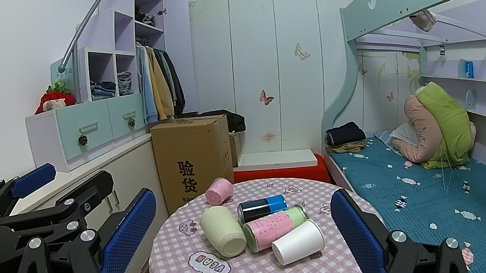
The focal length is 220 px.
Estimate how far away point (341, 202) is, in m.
0.097
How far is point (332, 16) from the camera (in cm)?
165.1
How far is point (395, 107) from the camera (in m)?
1.729
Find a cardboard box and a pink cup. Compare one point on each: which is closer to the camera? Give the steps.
Cardboard box: at (235, 137), depth: about 171.5 cm
Pink cup: at (220, 190), depth: about 61.0 cm
Depths: 61.0 < 171.5
Closer to the camera: pink cup
